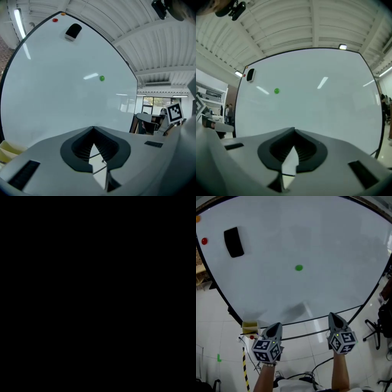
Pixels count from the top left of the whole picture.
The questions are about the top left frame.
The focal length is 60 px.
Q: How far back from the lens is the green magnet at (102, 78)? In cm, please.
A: 32.2 cm
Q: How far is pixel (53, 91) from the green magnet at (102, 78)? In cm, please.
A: 25.2 cm
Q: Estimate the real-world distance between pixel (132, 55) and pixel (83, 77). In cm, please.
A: 222.1 cm
